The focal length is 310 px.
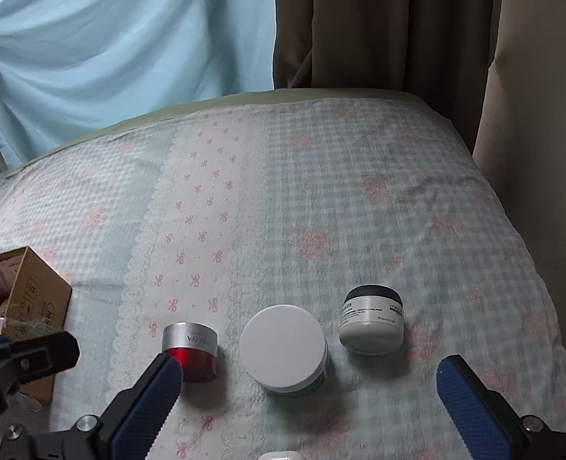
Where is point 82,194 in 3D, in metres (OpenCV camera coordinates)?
(-0.382, -0.081, 0.484)

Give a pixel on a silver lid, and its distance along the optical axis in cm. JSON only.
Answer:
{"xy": [188, 336], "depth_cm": 24.0}

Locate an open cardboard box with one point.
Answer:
(34, 295)

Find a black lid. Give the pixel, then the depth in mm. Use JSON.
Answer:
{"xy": [374, 292], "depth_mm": 237}

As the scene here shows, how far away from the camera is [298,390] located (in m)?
0.21

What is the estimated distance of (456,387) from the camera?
8.2 cm

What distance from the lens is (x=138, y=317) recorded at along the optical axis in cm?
30.6

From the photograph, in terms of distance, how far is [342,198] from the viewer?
1.231ft

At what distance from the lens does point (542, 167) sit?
0.39 meters

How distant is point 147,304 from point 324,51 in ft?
1.89

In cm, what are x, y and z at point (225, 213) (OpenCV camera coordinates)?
(-7.4, -2.2, 38.6)

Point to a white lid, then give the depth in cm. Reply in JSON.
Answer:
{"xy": [284, 349], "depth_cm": 21.3}

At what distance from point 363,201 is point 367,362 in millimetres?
198

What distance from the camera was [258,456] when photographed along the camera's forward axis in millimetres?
203

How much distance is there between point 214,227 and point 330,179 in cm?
16.2

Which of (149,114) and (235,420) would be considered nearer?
(235,420)

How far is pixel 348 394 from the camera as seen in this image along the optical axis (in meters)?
0.23

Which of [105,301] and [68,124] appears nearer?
[105,301]

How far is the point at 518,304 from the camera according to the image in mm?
251

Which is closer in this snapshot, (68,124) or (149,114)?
(149,114)

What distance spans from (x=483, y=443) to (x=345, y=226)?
296 millimetres
